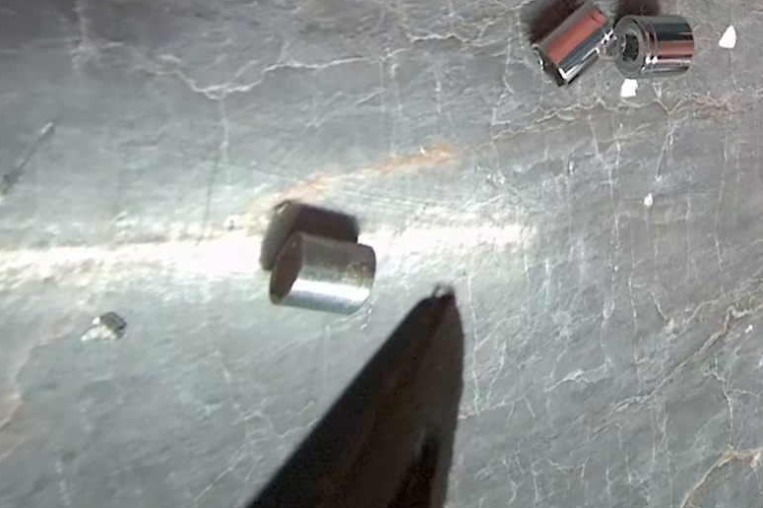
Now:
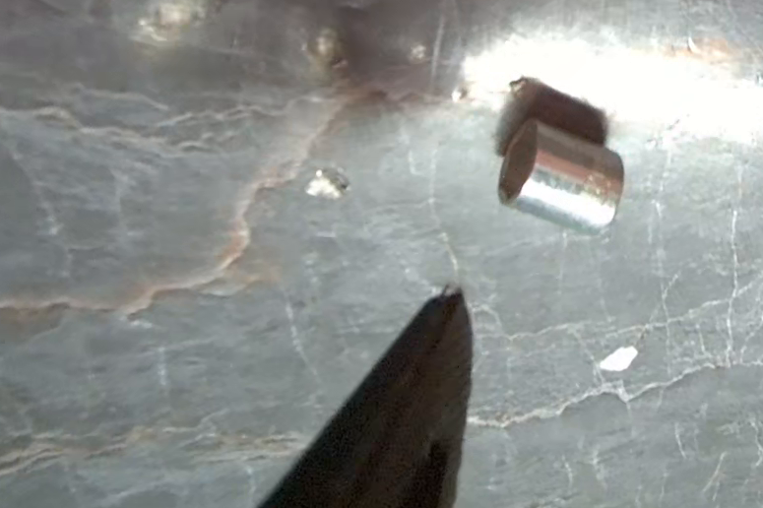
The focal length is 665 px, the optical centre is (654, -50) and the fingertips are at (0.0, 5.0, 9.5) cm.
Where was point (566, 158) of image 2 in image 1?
[328, 256]
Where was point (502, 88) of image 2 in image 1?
[268, 212]
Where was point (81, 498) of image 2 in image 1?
out of view
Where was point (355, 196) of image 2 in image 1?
[132, 334]
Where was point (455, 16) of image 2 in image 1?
[226, 161]
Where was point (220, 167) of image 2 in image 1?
out of view
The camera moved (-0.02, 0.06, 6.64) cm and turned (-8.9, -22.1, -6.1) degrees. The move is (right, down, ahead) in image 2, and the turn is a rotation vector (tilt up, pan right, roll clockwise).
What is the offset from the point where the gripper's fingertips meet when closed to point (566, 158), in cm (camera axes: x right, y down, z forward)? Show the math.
Same point in image 1: (328, 256)
Lens distortion: small, but non-square pixels can throw off triangulation
Estimated depth ≈ 12.3 cm
Right of the camera ≈ -1.6 cm
Down from the camera ≈ 3.6 cm
From the fingertips = (right, down, depth) − fingertips = (-1.6, 3.6, 12.3) − (0.0, 5.0, 9.5) = (-1.6, -1.4, 2.8) cm
If I closed now, would that point be between the fingertips? no
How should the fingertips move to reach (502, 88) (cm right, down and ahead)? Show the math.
Same point in image 1: (268, 212)
Lens distortion: small
Corrected for the turn = (268, 212) rotated by (8.9, 22.1, 6.1) degrees = (553, 50)
Disparity in x = 553 − 502 = 51 px
Pixels from centre = 553 − 654 = -101 px
Depth = (focal length × move right − pixels from centre × move ahead) ÷ disparity = (665 × (-0.02) − (-101) × 6.64) ÷ 51 = (-13.3 − (-670.64)) ÷ 51 = 657.34 ÷ 51 = 12.9 cm
Right of the camera ≈ -2.9 cm
Down from the camera ≈ 2.5 cm
From the fingertips = (right, down, depth) − fingertips = (-2.9, 2.5, 12.9) − (0.0, 5.0, 9.5) = (-2.9, -2.5, 3.4) cm
If I closed now, would that point be between the fingertips? no
